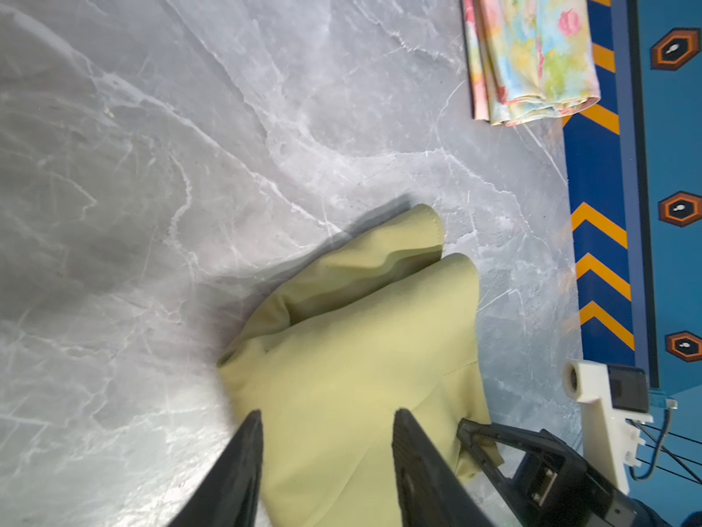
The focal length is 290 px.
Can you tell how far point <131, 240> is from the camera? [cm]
12.8 cm
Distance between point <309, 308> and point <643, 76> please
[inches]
22.4 in
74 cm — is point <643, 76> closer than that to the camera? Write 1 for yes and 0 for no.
1
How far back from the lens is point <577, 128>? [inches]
19.8 in
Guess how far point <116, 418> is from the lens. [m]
0.126 m
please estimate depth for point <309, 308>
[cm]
17.6 cm
